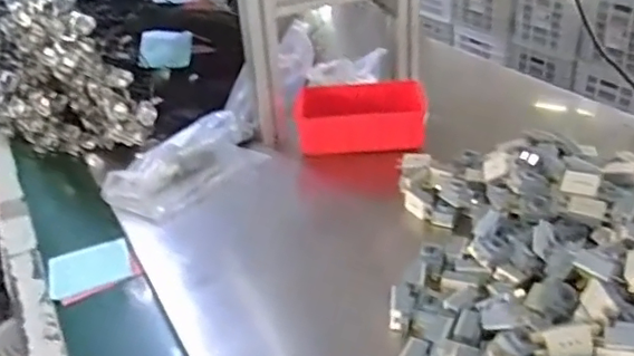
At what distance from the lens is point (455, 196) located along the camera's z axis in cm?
79.0

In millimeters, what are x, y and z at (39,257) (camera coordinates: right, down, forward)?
(-355, 101, 819)

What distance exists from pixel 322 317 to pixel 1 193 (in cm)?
55.7

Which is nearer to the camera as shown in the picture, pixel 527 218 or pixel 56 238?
pixel 527 218

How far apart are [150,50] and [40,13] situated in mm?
244

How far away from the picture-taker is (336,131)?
0.990 m

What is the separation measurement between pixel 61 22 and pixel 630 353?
859mm

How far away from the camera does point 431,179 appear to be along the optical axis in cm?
86.0

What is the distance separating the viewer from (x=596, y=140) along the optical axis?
3.517 feet

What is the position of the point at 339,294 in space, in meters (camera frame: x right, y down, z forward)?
(0.041, 0.206, 1.113)

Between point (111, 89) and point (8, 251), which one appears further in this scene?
point (111, 89)

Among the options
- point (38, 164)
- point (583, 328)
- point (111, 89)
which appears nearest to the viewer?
point (583, 328)

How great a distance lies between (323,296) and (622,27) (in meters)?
2.029

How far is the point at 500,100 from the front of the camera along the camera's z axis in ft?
4.161

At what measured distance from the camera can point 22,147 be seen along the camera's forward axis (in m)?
1.153

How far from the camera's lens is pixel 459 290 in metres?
0.642

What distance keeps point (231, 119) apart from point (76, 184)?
0.305m

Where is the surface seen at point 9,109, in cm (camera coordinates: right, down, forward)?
(-53.9, -12.0, 112.3)

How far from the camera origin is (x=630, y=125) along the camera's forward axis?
102.9 cm

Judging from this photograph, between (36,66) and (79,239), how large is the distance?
35.1cm

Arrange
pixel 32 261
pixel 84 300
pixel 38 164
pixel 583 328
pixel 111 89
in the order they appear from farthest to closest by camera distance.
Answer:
pixel 38 164 → pixel 111 89 → pixel 32 261 → pixel 84 300 → pixel 583 328

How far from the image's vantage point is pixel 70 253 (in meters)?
0.827

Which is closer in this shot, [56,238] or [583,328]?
[583,328]
